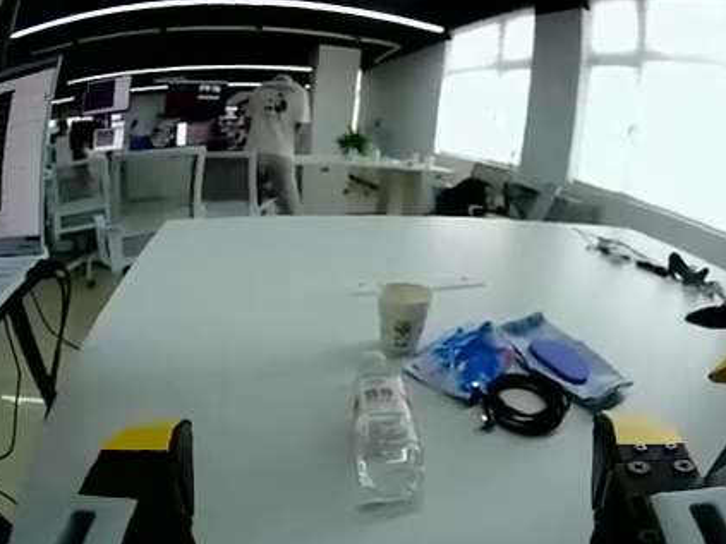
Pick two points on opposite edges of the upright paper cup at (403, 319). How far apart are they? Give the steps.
Real span ~ 5.7 cm
Edge pixels: (380, 319), (424, 319)
Apparent span = 424 - 380 = 44 px
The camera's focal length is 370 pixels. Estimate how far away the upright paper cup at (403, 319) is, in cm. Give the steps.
Distance from the camera = focal length * real span / apparent span = 370 * 5.7 / 44 = 47.9 cm
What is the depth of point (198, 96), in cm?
273.5
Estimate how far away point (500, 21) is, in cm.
324.3
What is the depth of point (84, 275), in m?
2.05
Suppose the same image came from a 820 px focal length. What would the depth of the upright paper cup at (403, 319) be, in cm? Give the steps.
Distance from the camera = focal length * real span / apparent span = 820 * 5.7 / 44 = 106.2 cm
